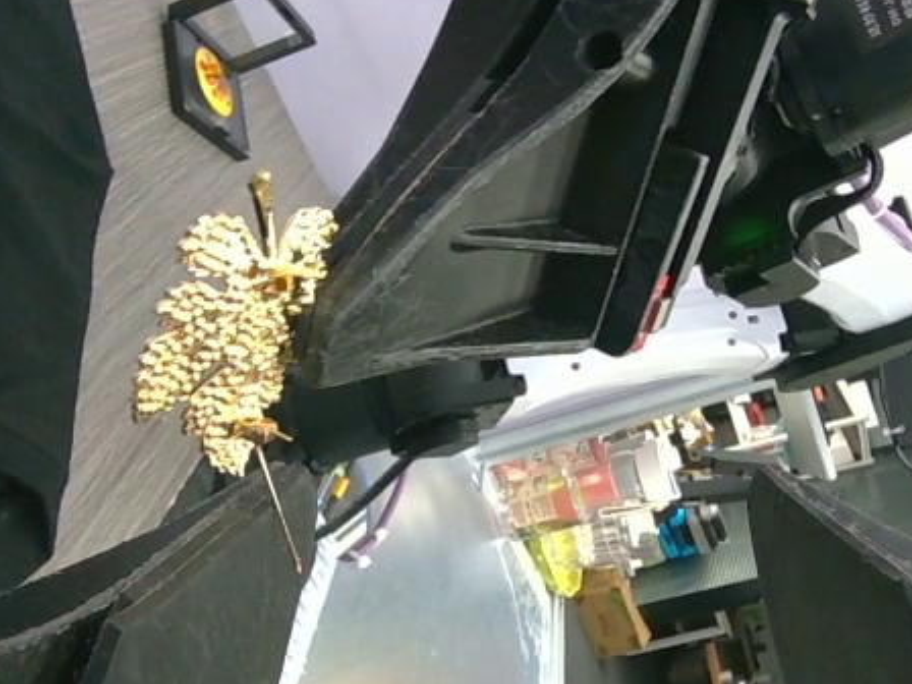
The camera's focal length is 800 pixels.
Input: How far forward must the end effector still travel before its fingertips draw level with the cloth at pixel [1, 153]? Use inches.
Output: 8.3 inches
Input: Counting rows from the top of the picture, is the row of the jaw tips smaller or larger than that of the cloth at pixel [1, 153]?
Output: larger
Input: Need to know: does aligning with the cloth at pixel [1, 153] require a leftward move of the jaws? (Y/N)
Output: Y
